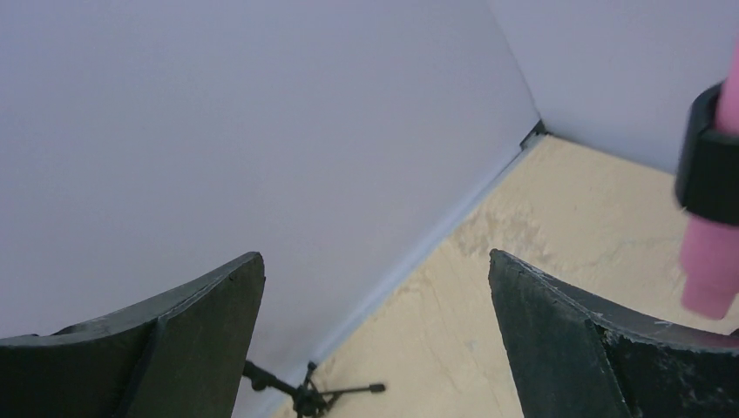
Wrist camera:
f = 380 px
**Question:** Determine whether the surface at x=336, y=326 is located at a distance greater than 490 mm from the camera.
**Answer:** Yes

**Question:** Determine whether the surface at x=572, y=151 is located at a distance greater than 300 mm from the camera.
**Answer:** Yes

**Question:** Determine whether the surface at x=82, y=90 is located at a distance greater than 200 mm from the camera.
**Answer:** Yes

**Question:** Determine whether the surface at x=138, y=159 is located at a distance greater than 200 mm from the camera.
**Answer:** Yes

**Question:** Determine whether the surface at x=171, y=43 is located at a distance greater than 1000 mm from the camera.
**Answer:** No

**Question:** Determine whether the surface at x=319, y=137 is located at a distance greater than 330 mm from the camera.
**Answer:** Yes

